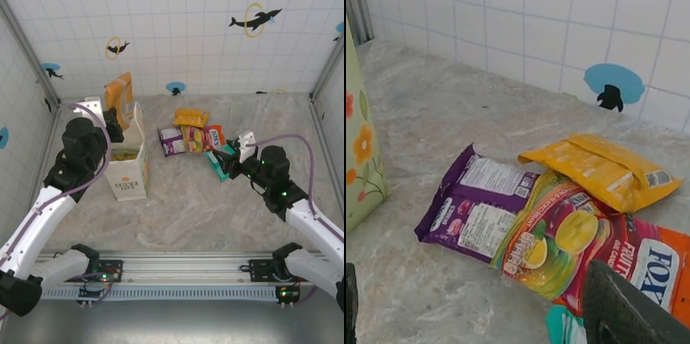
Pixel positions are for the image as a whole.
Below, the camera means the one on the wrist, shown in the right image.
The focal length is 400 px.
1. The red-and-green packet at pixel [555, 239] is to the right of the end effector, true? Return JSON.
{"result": true}
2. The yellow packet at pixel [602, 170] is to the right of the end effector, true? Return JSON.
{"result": true}
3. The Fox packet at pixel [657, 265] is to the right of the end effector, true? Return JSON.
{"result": true}
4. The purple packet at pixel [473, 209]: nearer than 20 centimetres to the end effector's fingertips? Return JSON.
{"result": false}
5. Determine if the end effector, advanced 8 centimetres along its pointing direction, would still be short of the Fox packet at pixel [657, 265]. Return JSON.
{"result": true}
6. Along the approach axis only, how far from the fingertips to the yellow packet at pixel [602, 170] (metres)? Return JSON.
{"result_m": 0.279}
